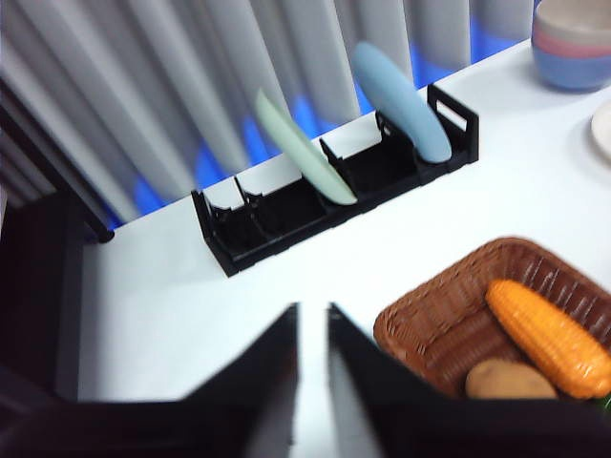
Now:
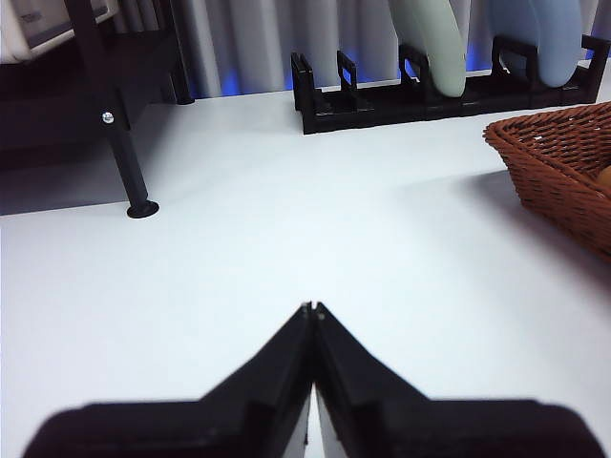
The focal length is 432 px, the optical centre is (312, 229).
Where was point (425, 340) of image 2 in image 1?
out of view
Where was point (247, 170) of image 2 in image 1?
[187, 353]
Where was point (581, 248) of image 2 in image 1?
hidden
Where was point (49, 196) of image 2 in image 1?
hidden
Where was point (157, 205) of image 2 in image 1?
hidden
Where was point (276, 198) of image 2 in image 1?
hidden
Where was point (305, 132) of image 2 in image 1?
[227, 274]
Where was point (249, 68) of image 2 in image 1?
[156, 182]
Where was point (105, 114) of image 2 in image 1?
hidden
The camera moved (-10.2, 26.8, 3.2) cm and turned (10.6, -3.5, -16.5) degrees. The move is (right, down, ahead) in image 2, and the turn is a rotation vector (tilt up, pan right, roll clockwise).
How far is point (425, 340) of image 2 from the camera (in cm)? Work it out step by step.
Match in image 1: out of view, so can't triangulate
Depth ~ 26.1 cm
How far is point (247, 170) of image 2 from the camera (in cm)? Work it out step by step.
Match in image 1: (187, 353)
Lens distortion: small
Without the rotation = (187, 353) rotated by (-10.6, 3.5, 16.5) degrees = (165, 401)
Parallax in y = 401 - 170 = 231 px
Pixels from centre = 401 - 229 = 172 px
Depth = (focal length * move down - pixels from centre * move ahead) / parallax = (432 * 26.8 - 172 * 3.2) / 231 = (11577.6 - 550.4) / 231 = 11027.2 / 231 = 47.7 cm
